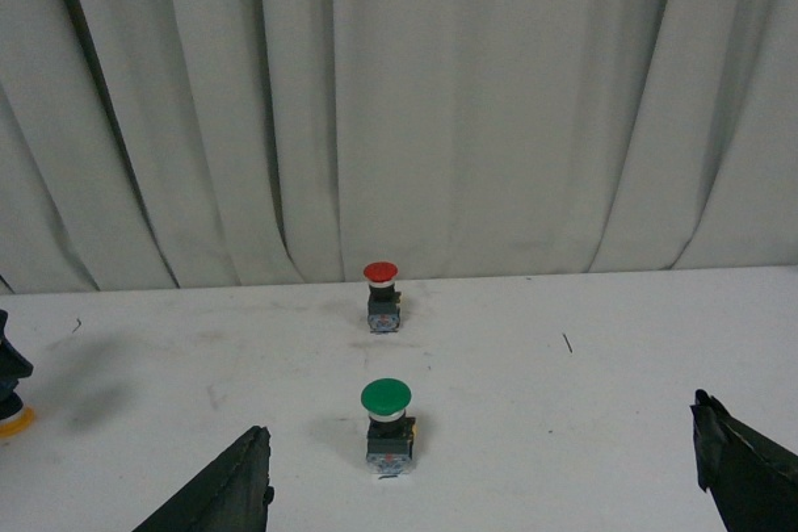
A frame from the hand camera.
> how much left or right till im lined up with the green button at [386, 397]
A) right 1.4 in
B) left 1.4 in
B
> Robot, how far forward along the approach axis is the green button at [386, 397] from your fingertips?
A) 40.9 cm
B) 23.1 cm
B
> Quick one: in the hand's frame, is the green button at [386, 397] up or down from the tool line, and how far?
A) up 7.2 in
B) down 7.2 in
B
